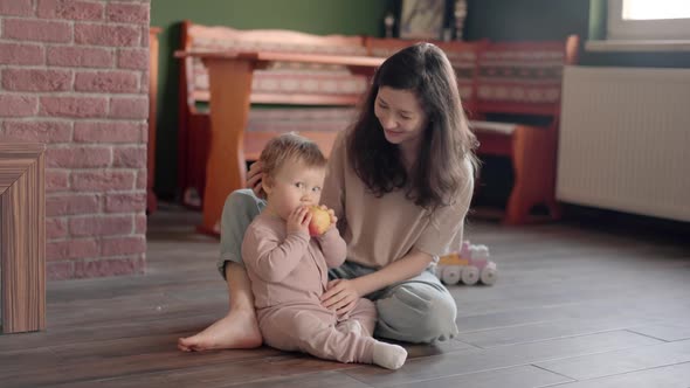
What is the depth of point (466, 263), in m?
3.027
